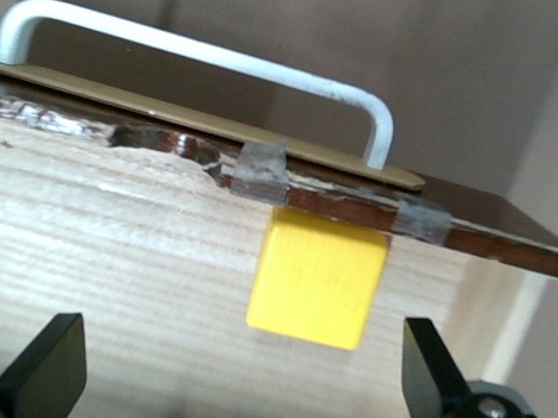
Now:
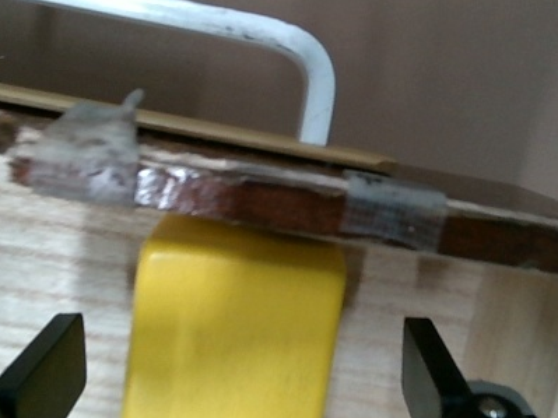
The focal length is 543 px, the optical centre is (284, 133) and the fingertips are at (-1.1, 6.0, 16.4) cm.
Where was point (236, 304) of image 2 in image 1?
[322, 261]
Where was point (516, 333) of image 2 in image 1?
[485, 292]
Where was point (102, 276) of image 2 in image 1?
[222, 229]
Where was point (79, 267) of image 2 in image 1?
[207, 222]
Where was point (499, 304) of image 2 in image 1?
[477, 274]
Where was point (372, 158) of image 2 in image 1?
[410, 182]
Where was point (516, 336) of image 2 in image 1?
[484, 294]
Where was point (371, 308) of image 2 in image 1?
[394, 267]
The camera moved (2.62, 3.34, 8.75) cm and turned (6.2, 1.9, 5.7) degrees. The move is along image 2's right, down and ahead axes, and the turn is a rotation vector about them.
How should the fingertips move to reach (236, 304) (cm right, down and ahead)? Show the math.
Match in image 1: (322, 261)
Lens distortion: small
Corrected for the turn = (322, 261) rotated by (-6.2, -1.9, -5.7) degrees = (321, 321)
Parallax in x = 321 - 236 = 85 px
Pixels from centre = 321 - 284 = 37 px
Depth = (focal length × move right - pixels from centre × move ahead) / parallax = (543 × 2.62 - 37 × 8.75) / 85 = (1422.66 - 323.75) / 85 = 1098.91 / 85 = 12.9 cm
Right of the camera = (x - centre x) × depth / focal length = (236 - 284) × 12.9 / 543 = -1.1 cm
Down from the camera = (y - centre y) × depth / focal length = (304 - 133) × 12.9 / 543 = 4.1 cm
Offset = (right, down, depth) - fingertips = (-1.1, 4.1, 12.9) - (-1.1, 6.0, 16.4) = (0.0, -1.9, -3.5) cm
Between the fingers? no
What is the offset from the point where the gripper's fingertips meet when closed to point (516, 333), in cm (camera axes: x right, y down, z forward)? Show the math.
Match in image 1: (485, 292)
Lens distortion: small
Corrected for the turn = (485, 292) rotated by (-6.2, -1.9, -5.7) degrees = (490, 335)
Parallax in x = 490 - 516 = -26 px
Pixels from centre = 490 - 284 = 206 px
Depth = (focal length × move right - pixels from centre × move ahead) / parallax = (543 × 2.62 - 206 × 8.75) / (-26) = (1422.66 - 1802.5) / (-26) = -379.84 / (-26) = 14.6 cm
Right of the camera = (x - centre x) × depth / focal length = (516 - 284) × 14.6 / 543 = 6.2 cm
Down from the camera = (y - centre y) × depth / focal length = (333 - 133) × 14.6 / 543 = 5.4 cm
Offset = (right, down, depth) - fingertips = (6.2, 5.4, 14.6) - (-1.1, 6.0, 16.4) = (7.3, -0.6, -1.8) cm
Between the fingers? no
